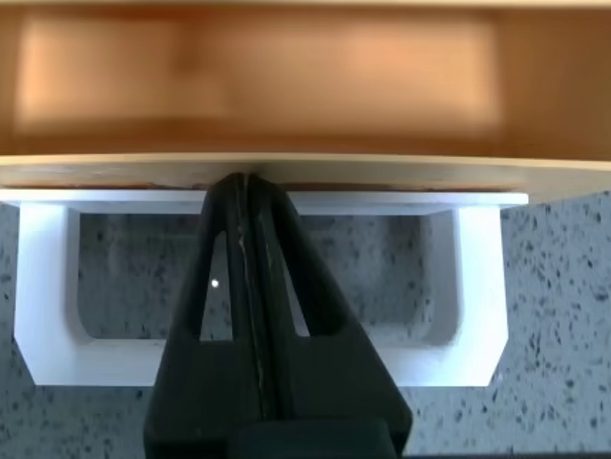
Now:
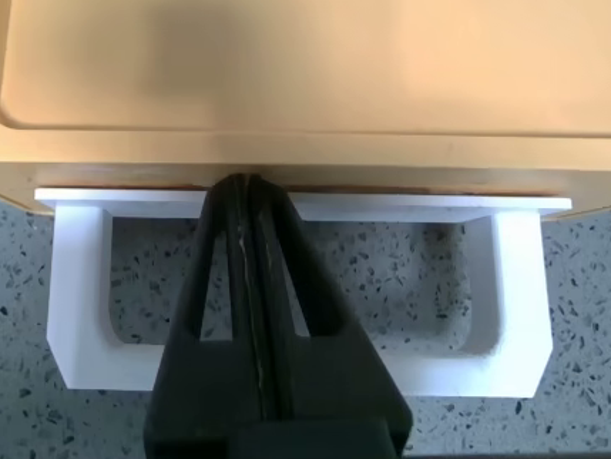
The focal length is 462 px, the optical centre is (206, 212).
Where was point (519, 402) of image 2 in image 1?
hidden
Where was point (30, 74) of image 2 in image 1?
out of view
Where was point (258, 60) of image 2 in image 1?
out of view
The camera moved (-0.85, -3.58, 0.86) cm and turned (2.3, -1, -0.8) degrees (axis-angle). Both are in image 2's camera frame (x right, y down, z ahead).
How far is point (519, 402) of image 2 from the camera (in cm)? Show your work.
Same point in image 1: hidden, so can't triangulate
Depth ~ 16.8 cm
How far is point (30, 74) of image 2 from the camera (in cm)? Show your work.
Same point in image 1: out of view, so can't triangulate
Depth ~ 11.3 cm
